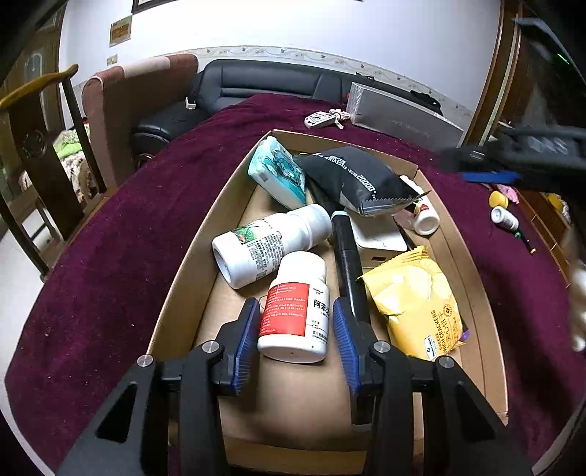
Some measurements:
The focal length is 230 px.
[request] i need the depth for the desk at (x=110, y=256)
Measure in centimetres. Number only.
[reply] 13.0
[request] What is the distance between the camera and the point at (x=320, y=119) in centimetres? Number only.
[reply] 39.1
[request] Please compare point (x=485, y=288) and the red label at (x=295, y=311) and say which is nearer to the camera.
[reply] red label at (x=295, y=311)
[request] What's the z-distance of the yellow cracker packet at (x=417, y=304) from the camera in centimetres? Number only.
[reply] 10.9
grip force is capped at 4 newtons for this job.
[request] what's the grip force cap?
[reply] the grip force cap is 4 newtons.
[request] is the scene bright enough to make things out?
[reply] yes, it's well lit
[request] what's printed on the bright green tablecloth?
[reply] the tablecloth is dark purple-maroon, not green
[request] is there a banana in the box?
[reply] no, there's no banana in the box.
